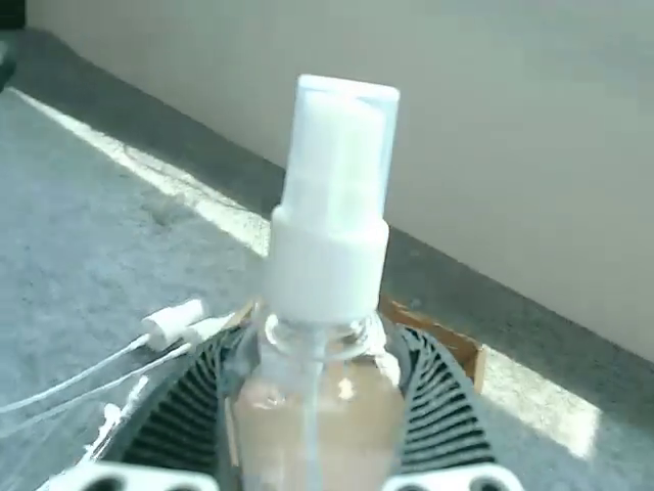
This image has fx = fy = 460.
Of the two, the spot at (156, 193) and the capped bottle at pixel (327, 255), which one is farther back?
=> the spot at (156, 193)
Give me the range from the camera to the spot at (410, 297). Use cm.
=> 41.0 centimetres
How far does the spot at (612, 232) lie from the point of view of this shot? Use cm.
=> 40.6 centimetres
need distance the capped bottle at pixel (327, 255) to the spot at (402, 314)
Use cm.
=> 24.7 centimetres
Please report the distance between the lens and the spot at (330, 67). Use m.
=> 0.463 metres
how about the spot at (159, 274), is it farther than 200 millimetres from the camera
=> yep
